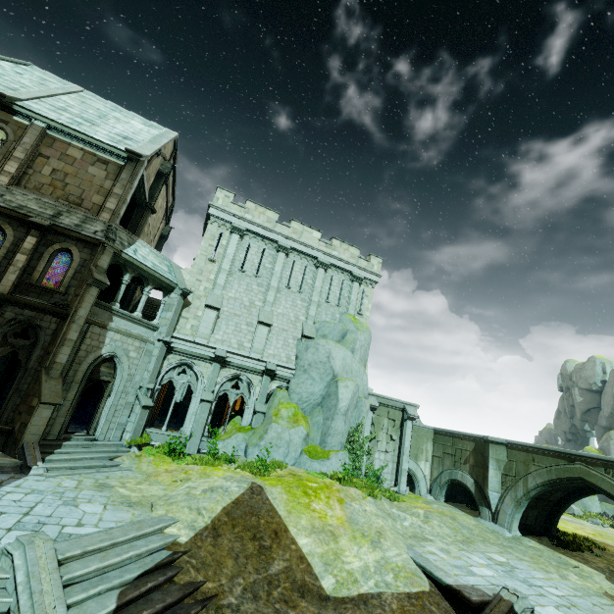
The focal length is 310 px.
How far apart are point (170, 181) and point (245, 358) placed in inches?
699

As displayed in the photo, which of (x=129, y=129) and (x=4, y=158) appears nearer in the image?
(x=4, y=158)

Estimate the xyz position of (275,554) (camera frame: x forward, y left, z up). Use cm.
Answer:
(988, 100, -778)

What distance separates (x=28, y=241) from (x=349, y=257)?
19.0m

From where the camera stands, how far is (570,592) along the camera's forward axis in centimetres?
1110

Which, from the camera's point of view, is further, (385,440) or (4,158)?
(385,440)

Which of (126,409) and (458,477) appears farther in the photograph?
(458,477)

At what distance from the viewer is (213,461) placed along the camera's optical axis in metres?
15.7

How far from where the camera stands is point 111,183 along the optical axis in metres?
16.6

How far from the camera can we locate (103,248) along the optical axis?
14.5m

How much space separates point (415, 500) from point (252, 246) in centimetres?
2007

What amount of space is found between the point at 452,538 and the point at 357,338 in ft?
38.6

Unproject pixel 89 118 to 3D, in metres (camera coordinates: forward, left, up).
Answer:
(18.15, 12.50, 10.86)

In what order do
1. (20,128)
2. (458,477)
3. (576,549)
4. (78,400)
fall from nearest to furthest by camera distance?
1. (78,400)
2. (20,128)
3. (576,549)
4. (458,477)

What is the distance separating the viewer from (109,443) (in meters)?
15.0

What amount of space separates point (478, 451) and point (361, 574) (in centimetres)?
1426

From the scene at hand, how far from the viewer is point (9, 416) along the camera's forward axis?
39.6 ft

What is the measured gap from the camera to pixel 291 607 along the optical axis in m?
8.29

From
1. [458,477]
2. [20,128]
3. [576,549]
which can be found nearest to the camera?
[20,128]

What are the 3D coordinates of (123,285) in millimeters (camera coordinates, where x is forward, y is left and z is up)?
(15963, 9296, 1061)

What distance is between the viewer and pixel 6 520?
7793 millimetres

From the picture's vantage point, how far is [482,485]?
19.6 m

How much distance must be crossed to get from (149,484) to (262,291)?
1238 cm
